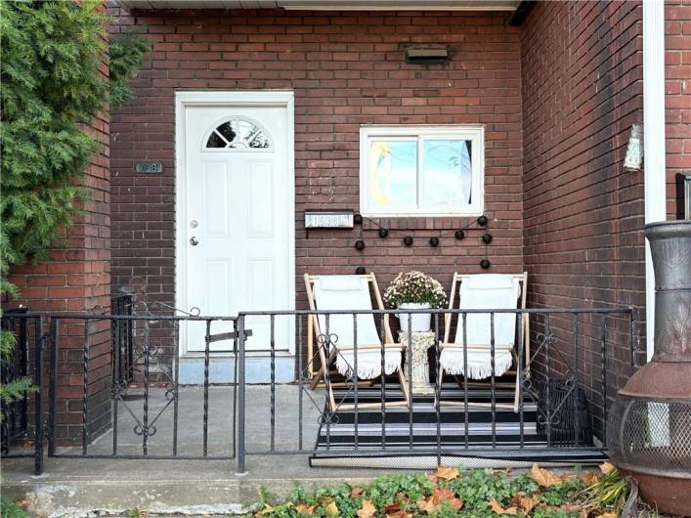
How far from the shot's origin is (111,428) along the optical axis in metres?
3.91

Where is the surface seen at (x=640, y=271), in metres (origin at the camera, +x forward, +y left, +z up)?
(3.14, -1.45, -0.06)

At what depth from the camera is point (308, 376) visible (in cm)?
519

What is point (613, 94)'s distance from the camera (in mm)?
3482

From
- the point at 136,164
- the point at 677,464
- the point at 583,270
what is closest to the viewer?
the point at 677,464

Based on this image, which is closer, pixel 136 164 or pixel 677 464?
pixel 677 464

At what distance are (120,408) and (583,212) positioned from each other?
3368 mm

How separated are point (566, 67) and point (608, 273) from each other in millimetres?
1498

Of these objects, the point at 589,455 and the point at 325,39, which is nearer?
the point at 589,455

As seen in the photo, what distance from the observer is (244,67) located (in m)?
5.28

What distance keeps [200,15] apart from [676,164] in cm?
386

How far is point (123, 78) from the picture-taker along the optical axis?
4.53 m

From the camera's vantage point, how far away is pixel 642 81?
3133 millimetres

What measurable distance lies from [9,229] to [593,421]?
10.6 feet

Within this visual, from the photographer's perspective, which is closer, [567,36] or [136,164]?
[567,36]

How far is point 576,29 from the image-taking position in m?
4.04

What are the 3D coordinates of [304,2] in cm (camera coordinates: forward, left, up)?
(508, 33, 204)

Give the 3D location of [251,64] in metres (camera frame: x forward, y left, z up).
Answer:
(5.28, 0.77, 1.61)

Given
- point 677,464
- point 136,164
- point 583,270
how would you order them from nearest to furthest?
1. point 677,464
2. point 583,270
3. point 136,164

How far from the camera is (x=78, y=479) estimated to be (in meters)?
3.06

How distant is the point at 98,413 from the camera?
3717mm

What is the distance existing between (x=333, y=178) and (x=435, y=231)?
37.3 inches

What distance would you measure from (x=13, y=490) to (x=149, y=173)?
2.86 metres
